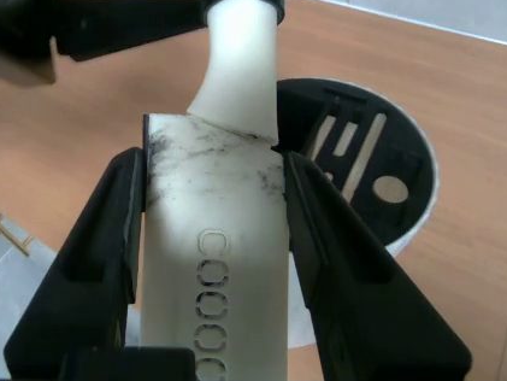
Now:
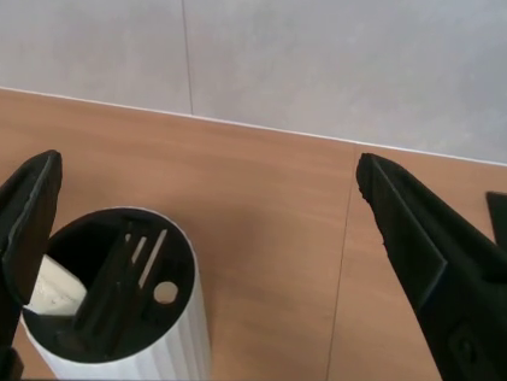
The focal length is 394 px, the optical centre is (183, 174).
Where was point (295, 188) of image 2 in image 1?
[477, 106]
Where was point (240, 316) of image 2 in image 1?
hidden
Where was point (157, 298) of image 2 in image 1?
[378, 194]
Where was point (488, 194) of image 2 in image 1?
out of view
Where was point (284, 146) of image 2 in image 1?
[468, 53]
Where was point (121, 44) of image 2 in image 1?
out of view
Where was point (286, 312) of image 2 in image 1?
[458, 246]
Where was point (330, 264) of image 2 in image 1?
out of view
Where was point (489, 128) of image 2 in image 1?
out of view
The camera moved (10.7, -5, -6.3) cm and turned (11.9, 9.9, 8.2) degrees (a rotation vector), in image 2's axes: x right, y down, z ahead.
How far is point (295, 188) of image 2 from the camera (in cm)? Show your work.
Match in image 1: (477, 106)
Lens distortion: too large to triangulate
Depth ≈ 67.3 cm
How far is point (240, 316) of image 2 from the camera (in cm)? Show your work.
Match in image 1: hidden, so can't triangulate
Depth ≈ 52.0 cm
